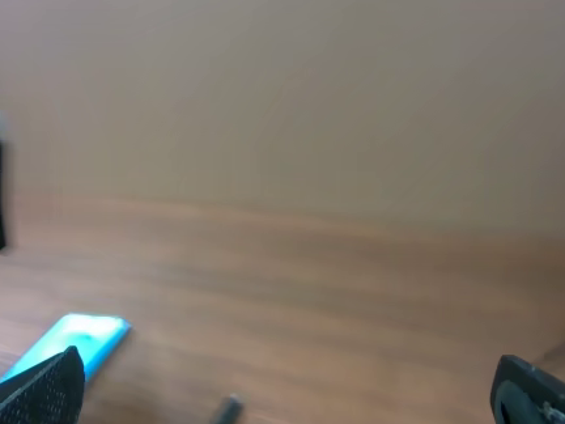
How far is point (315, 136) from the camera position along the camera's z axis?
0.607 m

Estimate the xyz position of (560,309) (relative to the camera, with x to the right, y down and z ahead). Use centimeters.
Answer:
(28.1, 9.9, 42.0)

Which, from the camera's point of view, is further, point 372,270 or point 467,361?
point 372,270

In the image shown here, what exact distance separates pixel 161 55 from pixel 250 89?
0.145 meters

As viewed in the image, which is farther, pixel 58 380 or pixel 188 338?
pixel 188 338

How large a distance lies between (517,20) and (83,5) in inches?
23.27

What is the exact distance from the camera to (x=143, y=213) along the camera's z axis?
68.7cm

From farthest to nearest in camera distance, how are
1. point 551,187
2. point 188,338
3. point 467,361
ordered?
point 551,187
point 188,338
point 467,361

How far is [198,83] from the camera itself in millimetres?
628

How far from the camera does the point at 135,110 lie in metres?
0.680

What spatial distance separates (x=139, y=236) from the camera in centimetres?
61.0

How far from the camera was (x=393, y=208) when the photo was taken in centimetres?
61.4

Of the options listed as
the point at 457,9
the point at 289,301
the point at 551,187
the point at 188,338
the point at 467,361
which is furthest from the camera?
the point at 551,187

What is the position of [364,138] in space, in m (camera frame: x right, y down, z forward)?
(0.113, -0.102, 0.586)

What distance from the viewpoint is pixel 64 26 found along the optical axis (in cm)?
65.8

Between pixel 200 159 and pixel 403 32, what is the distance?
0.349 meters

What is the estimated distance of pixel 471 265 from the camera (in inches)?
19.95

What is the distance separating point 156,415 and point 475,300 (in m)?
0.327

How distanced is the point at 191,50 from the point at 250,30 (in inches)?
3.74

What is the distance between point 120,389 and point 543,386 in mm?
342

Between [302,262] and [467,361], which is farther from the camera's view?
[302,262]

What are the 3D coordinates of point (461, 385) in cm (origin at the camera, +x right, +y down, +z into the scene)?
(14.4, 14.0, 33.5)

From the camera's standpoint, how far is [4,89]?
29.30 inches
